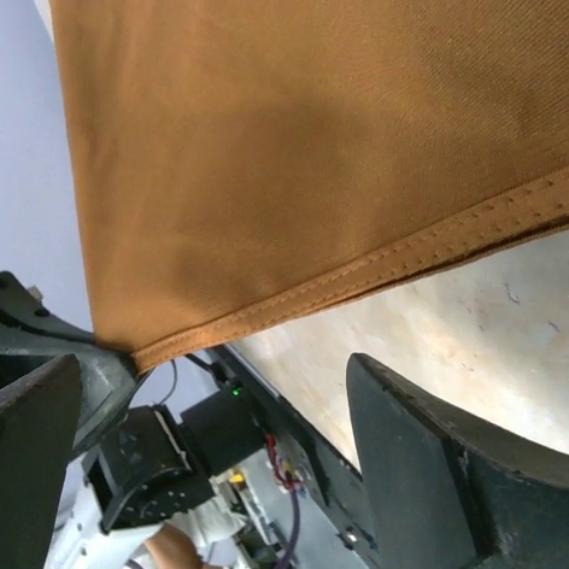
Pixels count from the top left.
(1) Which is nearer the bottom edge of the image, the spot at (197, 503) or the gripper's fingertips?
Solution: The spot at (197, 503) is nearer the bottom of the image than the gripper's fingertips.
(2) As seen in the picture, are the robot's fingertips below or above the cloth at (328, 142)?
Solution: The robot's fingertips appear below the cloth at (328, 142) in the picture.
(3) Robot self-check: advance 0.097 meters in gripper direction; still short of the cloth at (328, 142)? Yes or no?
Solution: No
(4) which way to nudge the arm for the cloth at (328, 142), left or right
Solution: For alignment with the cloth at (328, 142), the direction of travel is right.
